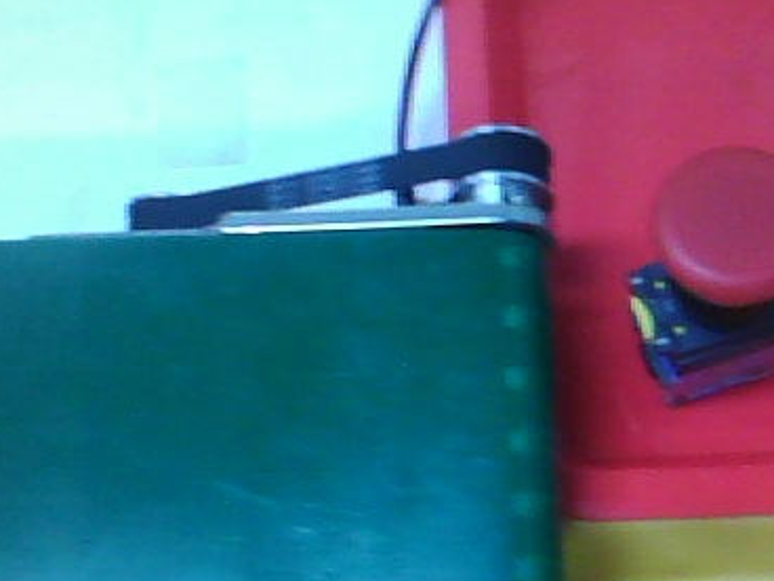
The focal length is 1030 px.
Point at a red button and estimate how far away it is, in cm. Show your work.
Pixel: (739, 213)
Opposite edges: (740, 148), (740, 304)
Apparent size = 304 − 148 = 156 px
Actual size ≈ 3.6 cm
Distance = focal length × actual size ÷ apparent size = 1030 × 3.6 ÷ 156 = 23.8 cm
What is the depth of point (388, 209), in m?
0.25
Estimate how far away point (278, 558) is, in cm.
22.9
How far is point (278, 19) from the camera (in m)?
0.36
